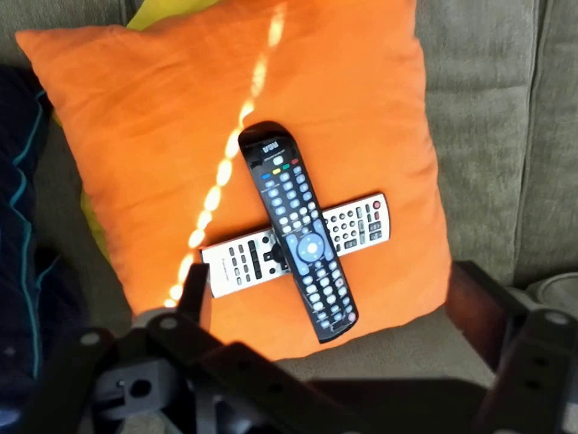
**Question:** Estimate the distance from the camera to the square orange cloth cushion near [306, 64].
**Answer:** 0.382 meters

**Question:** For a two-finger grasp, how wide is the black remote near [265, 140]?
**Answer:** 0.042 meters

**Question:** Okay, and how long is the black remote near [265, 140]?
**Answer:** 0.199 meters

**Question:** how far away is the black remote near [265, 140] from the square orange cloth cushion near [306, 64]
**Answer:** 0.078 meters

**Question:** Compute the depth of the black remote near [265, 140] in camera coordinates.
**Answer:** 0.370 meters

